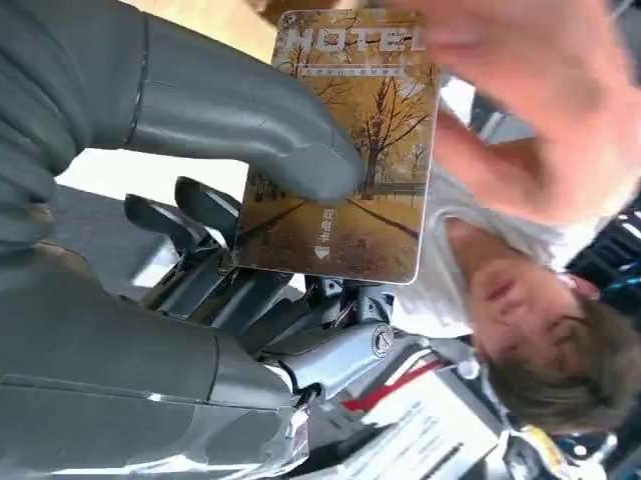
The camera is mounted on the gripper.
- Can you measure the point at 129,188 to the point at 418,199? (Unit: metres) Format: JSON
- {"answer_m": 0.395}
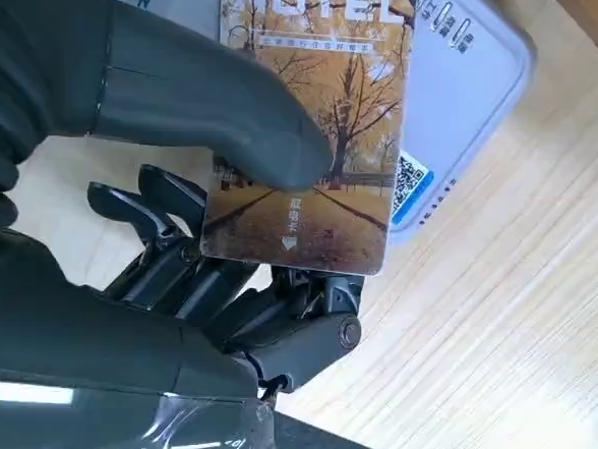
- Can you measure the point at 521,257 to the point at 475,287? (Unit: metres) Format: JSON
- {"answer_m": 0.026}
